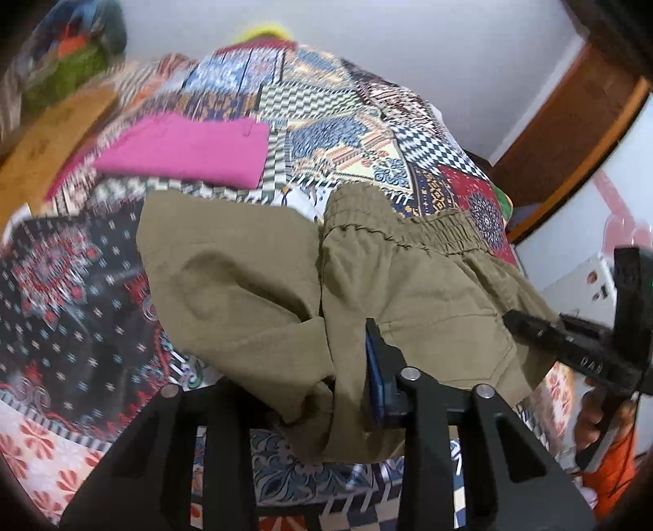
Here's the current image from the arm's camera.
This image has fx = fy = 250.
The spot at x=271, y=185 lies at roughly 11.0 inches from the camera.
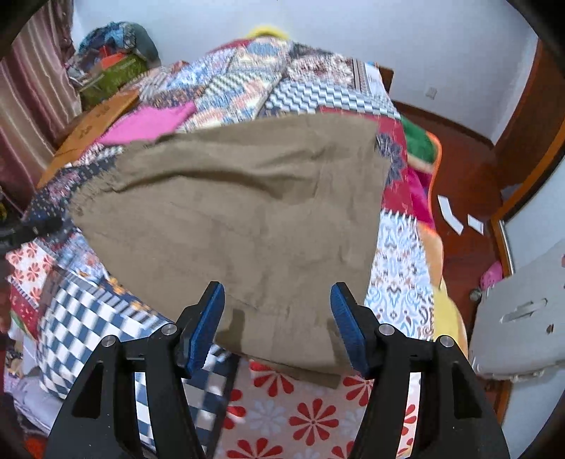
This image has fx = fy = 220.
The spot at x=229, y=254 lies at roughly 6.9 inches from the camera.
